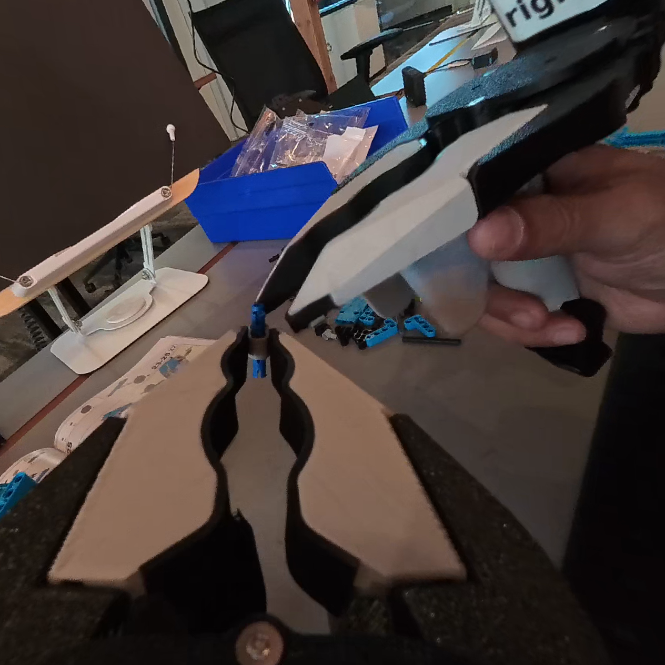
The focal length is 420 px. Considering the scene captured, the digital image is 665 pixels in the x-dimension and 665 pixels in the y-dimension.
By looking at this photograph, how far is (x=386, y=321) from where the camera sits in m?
0.40

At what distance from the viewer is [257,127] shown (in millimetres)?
695

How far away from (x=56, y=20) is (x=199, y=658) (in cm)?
63.0

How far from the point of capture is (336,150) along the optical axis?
594mm

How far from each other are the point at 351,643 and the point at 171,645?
0.02m

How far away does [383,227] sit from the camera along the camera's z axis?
13.6 cm

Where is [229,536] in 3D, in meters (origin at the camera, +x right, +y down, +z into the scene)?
(-0.067, 0.133, 0.256)

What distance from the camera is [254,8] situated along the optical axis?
1644 mm

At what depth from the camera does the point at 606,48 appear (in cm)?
15.6

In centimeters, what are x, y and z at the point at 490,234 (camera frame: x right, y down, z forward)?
(4.9, -3.0, 15.0)

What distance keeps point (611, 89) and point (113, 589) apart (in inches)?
6.80

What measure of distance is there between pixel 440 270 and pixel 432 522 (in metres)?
0.10

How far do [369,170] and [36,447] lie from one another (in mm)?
432

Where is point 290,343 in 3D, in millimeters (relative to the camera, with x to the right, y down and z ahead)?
(-13, 4, 123)

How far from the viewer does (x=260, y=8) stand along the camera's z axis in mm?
1666

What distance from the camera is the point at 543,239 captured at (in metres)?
0.16

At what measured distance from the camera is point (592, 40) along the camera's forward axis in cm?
16.8
